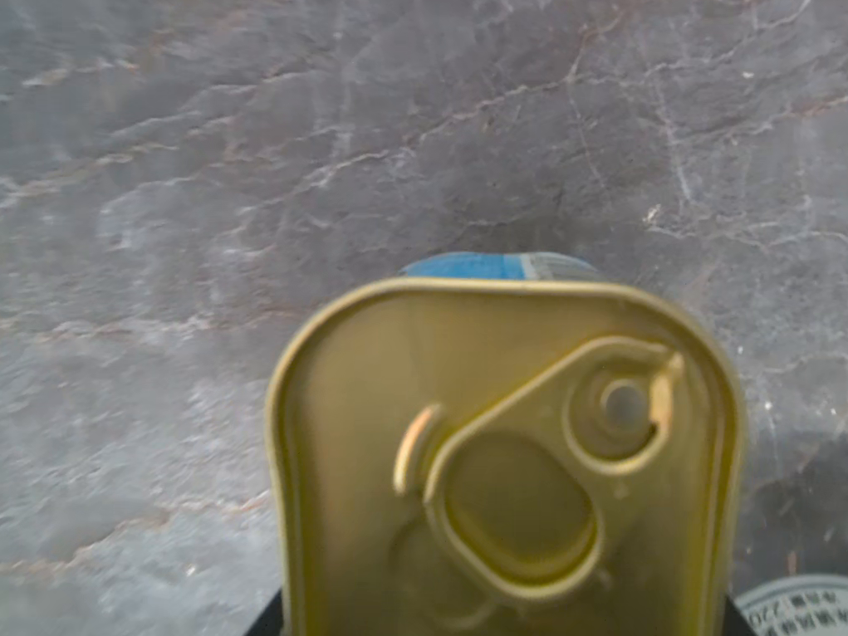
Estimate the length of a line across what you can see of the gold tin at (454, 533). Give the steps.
True span ≈ 5.8 cm
Opposite edges: (283, 533), (732, 533)
Span in the image = 732 - 283 = 449 px
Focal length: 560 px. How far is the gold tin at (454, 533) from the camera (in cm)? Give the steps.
Distance from the camera = focal length · true span / span in the image = 560 · 5.8 / 449 = 7.2 cm
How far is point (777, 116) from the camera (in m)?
0.13
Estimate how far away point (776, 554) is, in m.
0.14
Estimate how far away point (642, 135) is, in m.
0.13
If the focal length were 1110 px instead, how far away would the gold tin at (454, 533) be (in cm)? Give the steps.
Distance from the camera = focal length · true span / span in the image = 1110 · 5.8 / 449 = 14.3 cm
